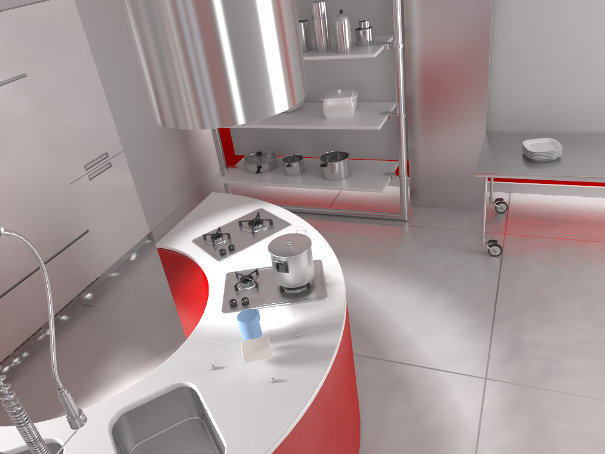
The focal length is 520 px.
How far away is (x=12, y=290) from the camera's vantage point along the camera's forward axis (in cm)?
339

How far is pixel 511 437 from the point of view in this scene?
8.27ft

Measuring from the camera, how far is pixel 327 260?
2457mm

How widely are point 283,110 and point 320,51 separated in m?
1.96

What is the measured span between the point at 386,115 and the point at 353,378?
2233 millimetres

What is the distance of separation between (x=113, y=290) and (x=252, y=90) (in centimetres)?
272

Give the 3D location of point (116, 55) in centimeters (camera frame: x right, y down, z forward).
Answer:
(-144, -133, 406)

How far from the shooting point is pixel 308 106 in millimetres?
4373

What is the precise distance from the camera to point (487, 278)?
3.57 m

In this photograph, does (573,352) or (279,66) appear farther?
(573,352)

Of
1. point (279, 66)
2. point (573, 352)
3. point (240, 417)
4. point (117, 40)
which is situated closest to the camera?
point (240, 417)

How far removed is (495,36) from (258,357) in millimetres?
2979

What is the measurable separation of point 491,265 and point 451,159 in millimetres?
973

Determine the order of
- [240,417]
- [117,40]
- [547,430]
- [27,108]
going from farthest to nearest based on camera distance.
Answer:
[117,40]
[27,108]
[547,430]
[240,417]

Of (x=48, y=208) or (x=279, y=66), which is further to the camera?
(x=48, y=208)

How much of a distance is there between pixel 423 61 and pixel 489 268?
1.59m

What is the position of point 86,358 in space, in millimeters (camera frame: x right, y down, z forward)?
(-1409, 858, 3418)

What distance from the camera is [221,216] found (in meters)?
2.98

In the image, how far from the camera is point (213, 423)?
1753mm

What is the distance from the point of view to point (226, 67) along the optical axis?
1.81m

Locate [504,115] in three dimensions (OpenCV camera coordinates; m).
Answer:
(1.52, -0.84, 3.95)

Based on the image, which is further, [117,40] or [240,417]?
[117,40]

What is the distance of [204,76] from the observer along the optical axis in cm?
182
